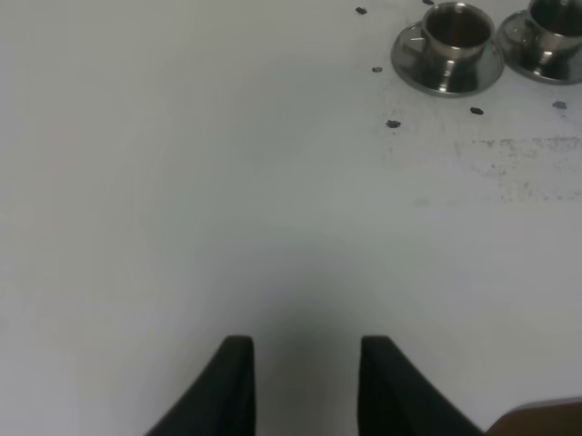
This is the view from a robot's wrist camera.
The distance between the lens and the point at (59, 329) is 13 inches.
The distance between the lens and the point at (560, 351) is 14 inches.
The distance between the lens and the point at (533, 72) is 19 inches.
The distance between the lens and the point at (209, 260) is 15 inches.
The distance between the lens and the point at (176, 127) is 17 inches.
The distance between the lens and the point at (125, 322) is 14 inches.
